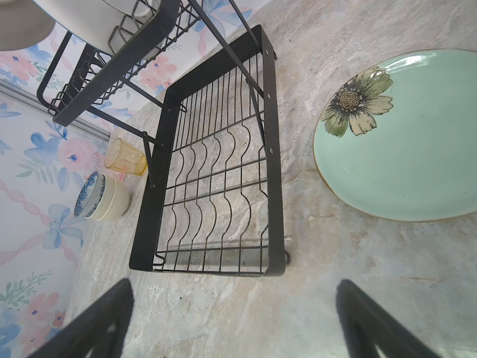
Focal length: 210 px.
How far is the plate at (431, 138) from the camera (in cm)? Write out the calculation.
Physical size: about 18.7 cm
Opposite edges: (420, 51), (440, 219)
Size in the image = sqrt((440 - 420)^2 + (219 - 51)^2) = 169 px
Distance = focal length * physical size / size in the image = 210 * 18.7 / 169 = 23.2 cm
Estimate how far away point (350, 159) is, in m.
0.277
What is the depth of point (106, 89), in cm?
25.2
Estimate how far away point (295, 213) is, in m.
0.305
